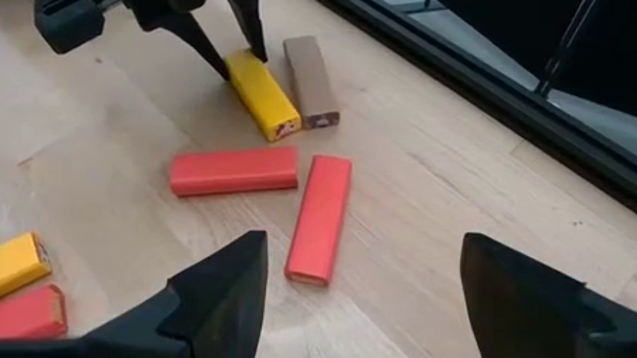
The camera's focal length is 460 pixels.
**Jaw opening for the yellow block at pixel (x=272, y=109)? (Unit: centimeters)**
2.7 cm.

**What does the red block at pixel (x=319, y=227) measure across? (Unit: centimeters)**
2.4 cm.

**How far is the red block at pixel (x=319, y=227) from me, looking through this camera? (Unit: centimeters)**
25.2 cm.

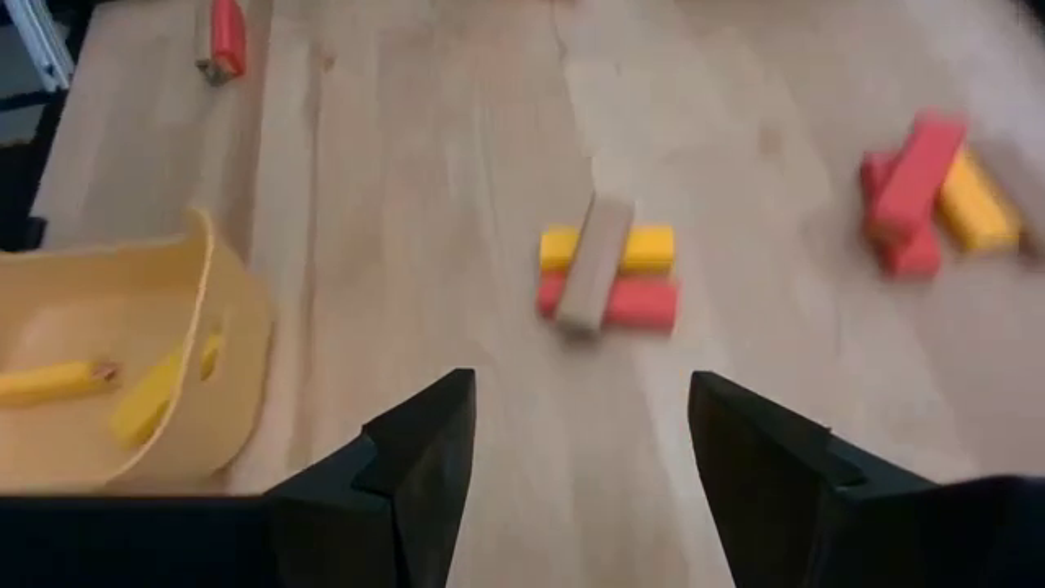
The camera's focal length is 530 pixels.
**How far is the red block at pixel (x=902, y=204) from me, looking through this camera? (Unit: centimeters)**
27.1 cm.

